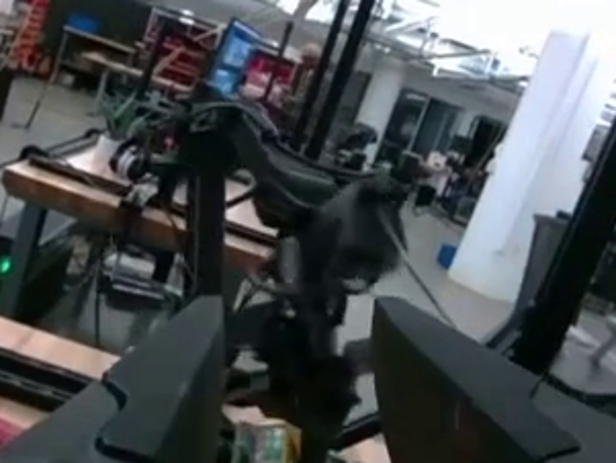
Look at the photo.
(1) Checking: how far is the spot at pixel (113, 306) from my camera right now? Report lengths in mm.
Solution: It's roughly 2796 millimeters from the lens.
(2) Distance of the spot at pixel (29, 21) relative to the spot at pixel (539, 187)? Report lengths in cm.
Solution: Looks like 429.5 centimeters.
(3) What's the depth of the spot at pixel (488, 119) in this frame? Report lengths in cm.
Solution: Roughly 567.7 centimeters.
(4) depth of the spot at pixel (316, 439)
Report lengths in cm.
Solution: Looks like 59.3 centimeters.
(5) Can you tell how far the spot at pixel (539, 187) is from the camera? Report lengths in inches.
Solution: About 208.0 inches from the camera.
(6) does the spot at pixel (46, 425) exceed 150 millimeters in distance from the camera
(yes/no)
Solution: no
